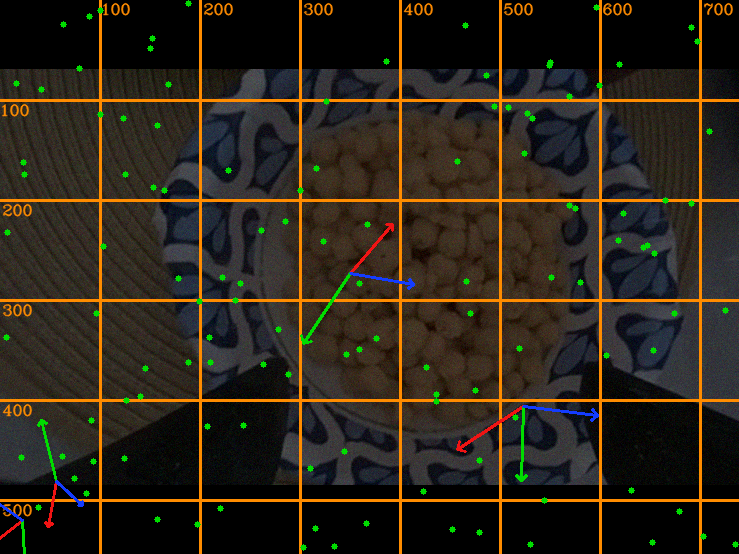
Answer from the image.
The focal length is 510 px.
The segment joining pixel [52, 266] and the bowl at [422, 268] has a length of 134 millimetres.
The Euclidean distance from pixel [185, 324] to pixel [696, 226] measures 251 millimetres.
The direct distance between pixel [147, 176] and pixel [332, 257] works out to 79 millimetres.
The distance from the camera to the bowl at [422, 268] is 185 millimetres.
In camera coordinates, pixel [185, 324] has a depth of 151 millimetres.
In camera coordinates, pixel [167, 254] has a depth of 152 millimetres.
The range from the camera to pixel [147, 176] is 201 millimetres.
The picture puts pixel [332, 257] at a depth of 195 millimetres.
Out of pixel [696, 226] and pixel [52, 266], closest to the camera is pixel [52, 266].
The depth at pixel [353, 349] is 190 millimetres.
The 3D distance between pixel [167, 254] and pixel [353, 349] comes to 74 millimetres.
